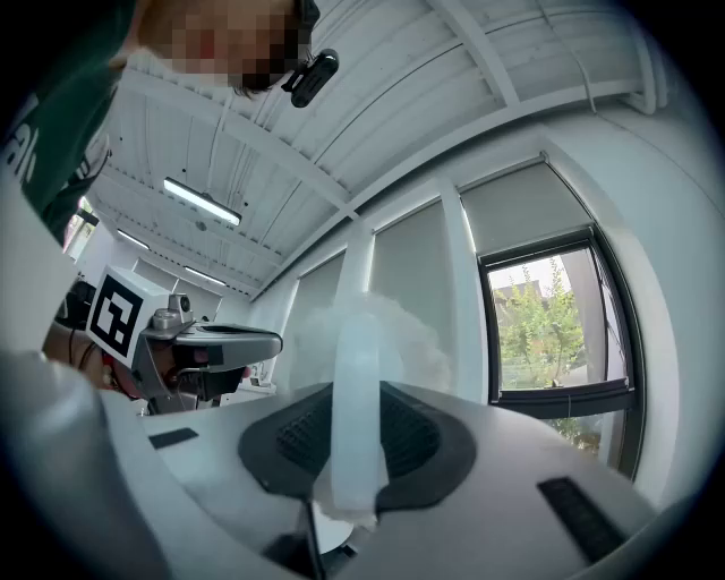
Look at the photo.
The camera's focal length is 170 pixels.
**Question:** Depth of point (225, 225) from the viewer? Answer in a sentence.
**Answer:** The distance from the camera to point (225, 225) is 88.8in.

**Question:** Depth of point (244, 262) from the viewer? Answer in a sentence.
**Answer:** The distance from the camera to point (244, 262) is 126.5in.

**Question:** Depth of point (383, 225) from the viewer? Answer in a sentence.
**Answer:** The distance from the camera to point (383, 225) is 64.1in.

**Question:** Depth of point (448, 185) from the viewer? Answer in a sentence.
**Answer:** The distance from the camera to point (448, 185) is 39.6in.

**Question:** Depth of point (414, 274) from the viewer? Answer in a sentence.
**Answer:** The distance from the camera to point (414, 274) is 46.0in.

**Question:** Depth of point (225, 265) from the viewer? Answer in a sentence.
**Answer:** The distance from the camera to point (225, 265) is 135.0in.

